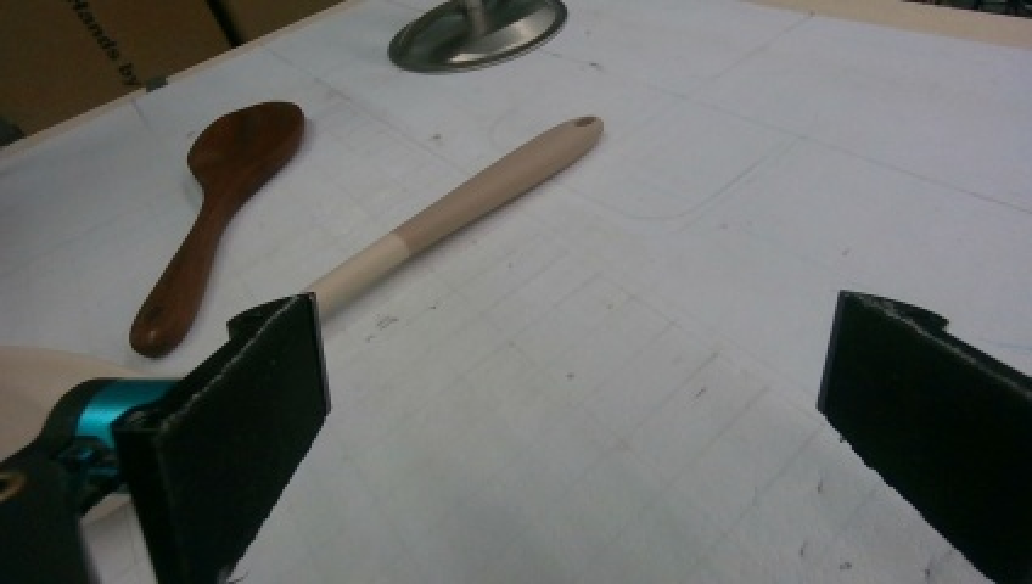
Give me the range from the camera to the handle at pixel <169, 307>.
As far as I can tell, the handle at pixel <169, 307> is 9.3 in from the camera.
What width must the gripper clear to close on the handle at pixel <169, 307>?
Side to side, the width of the handle at pixel <169, 307> is about 0.8 in.
Please give distance of the brown wooden spoon at pixel <244, 147> from the handle at pixel <169, 307>.
The handle at pixel <169, 307> lies at a distance from the brown wooden spoon at pixel <244, 147> of about 5.5 in.
